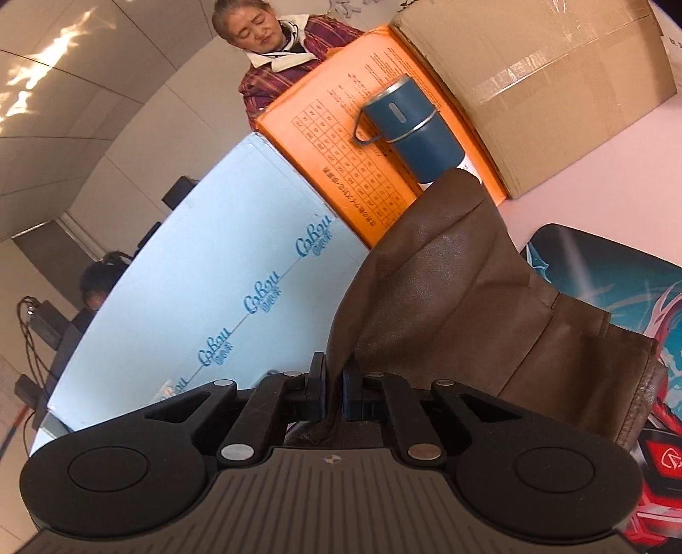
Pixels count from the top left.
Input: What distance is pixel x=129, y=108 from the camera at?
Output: 110.6 inches
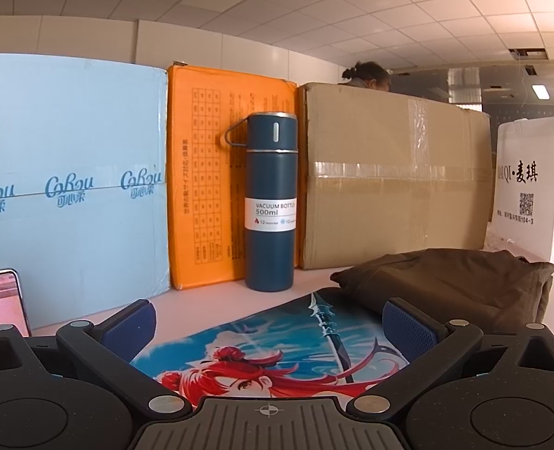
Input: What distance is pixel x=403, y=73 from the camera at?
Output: 213.6 inches
